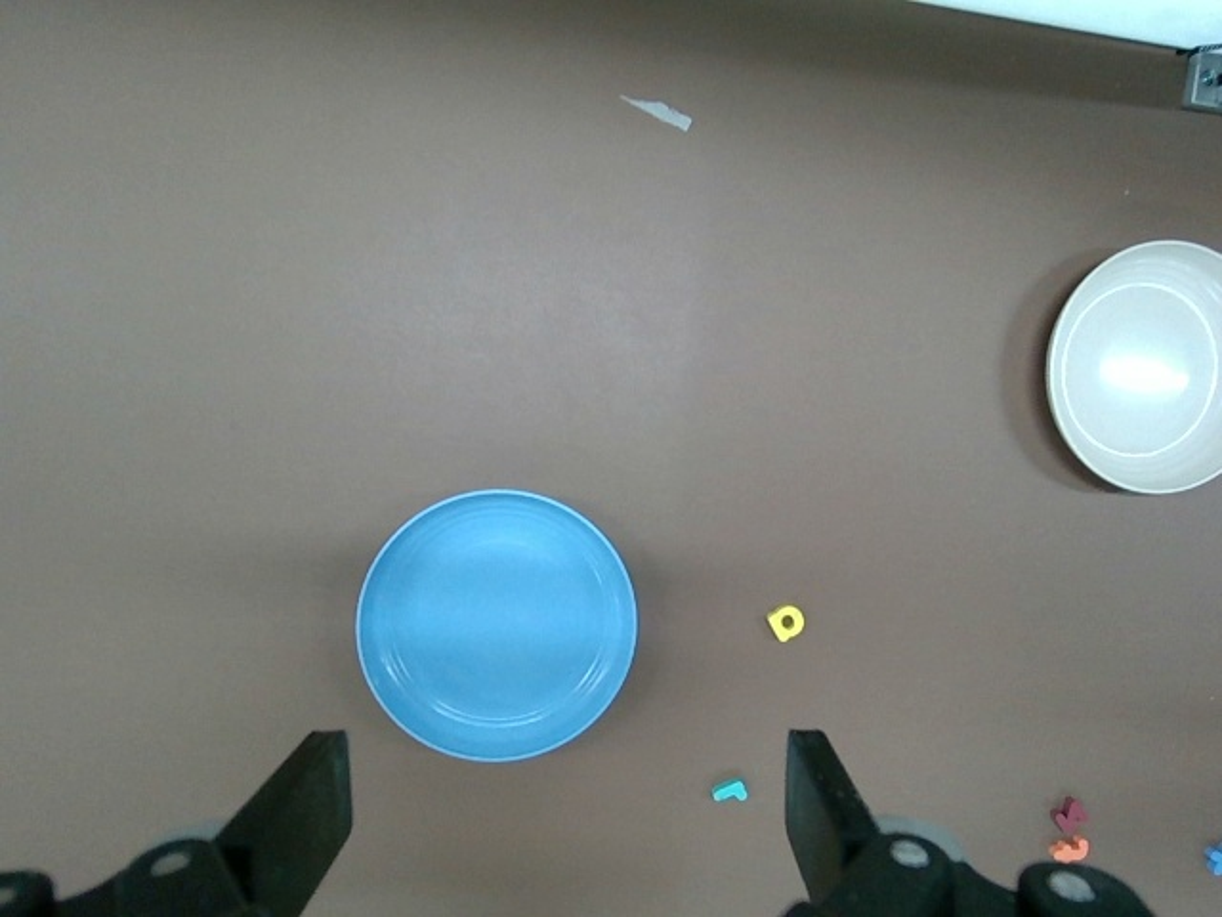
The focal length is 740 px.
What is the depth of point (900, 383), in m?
0.578
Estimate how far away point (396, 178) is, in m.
0.525
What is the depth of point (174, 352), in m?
0.516
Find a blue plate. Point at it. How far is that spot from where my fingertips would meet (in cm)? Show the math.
Where the fingertips would meet: at (570, 746), depth ≈ 16.4 cm
Blue plate: at (499, 606), depth ≈ 54.9 cm
Ahead = object depth − fingertip depth = 54.9 − 16.4 = 38.5 cm
Right of the fingertips ≈ -7.7 cm
Down from the fingertips ≈ 4.1 cm
Distance = √(ahead² + right² + down²) = √(38.5² + (-7.7)² + 4.1²) = 39.5 cm
